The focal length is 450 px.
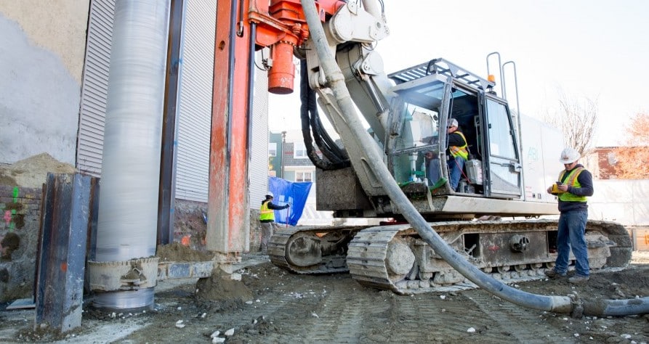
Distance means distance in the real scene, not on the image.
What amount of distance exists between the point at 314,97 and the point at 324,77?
653mm

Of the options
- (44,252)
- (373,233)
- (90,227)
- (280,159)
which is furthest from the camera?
(280,159)

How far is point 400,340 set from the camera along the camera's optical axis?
328 centimetres

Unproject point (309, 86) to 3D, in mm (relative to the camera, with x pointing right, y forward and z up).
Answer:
(-192, 5898, 1140)

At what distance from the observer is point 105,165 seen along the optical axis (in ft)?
12.9

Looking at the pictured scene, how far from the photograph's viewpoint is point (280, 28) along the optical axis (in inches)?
198

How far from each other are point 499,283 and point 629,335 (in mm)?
1026

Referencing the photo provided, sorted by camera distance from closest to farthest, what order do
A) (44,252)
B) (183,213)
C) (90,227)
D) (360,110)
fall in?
(44,252), (90,227), (360,110), (183,213)

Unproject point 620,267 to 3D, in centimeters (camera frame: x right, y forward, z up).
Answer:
(524, 790, -169)

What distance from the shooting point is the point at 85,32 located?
5.74 meters

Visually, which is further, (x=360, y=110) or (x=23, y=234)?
(x=360, y=110)

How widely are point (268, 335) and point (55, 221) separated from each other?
5.87ft

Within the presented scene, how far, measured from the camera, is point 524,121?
25.1 feet

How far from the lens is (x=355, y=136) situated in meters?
4.77

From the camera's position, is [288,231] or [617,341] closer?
[617,341]

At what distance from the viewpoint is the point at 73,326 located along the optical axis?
330cm

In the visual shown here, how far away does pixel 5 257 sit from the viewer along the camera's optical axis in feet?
14.7

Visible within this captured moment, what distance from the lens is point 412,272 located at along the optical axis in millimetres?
5652

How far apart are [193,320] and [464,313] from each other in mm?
2488

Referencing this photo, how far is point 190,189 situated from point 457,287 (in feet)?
19.6

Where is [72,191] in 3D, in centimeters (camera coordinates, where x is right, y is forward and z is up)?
(-190, 335, -15)

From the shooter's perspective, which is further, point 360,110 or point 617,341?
point 360,110

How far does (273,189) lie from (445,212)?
11.0 meters
